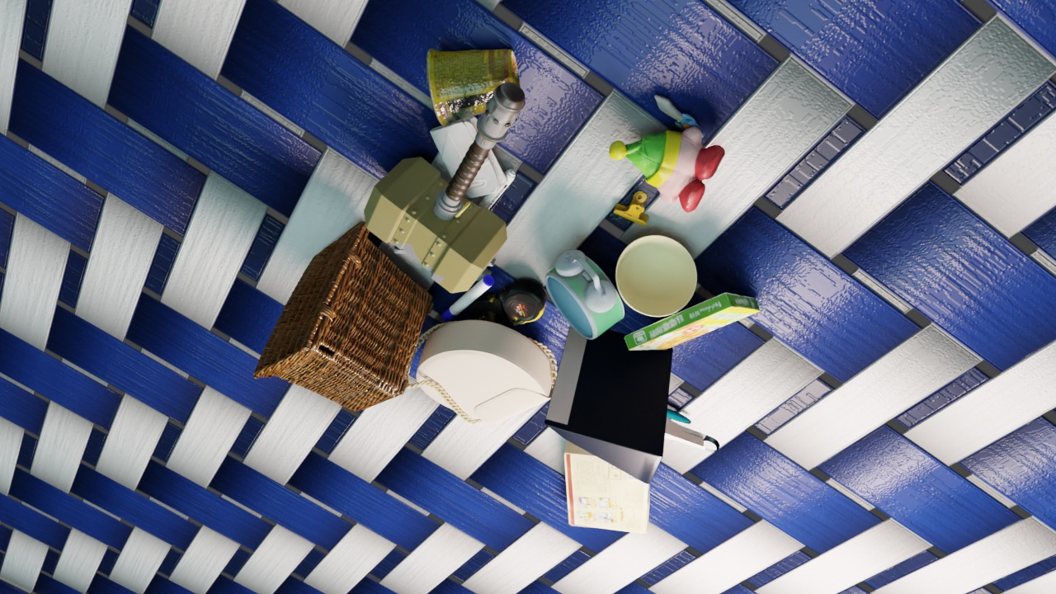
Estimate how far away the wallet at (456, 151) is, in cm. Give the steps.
Edges: (453, 123), (493, 196)
Actual span ~ 11.9 cm
Span in pixels = sqrt((493 - 453)**2 + (196 - 123)**2) = 83 px
Focal length ~ 760 px
Distance = focal length * actual span / span in pixels = 760 * 11.9 / 83 = 109.0 cm
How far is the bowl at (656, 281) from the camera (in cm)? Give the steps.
Edges: (656, 235), (656, 317)
Actual span ~ 12.2 cm
Span in pixels = 317 - 235 = 82 px
Distance = focal length * actual span / span in pixels = 760 * 12.2 / 82 = 113.1 cm
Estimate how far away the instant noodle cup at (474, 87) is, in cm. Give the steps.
Edges: (427, 81), (519, 81)
Actual span ~ 12.0 cm
Span in pixels = 519 - 427 = 92 px
Distance = focal length * actual span / span in pixels = 760 * 12.0 / 92 = 99.1 cm
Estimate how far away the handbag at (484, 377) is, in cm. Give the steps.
Edges: (415, 370), (556, 370)
Actual span ~ 23.5 cm
Span in pixels = 556 - 415 = 141 px
Distance = focal length * actual span / span in pixels = 760 * 23.5 / 141 = 126.7 cm
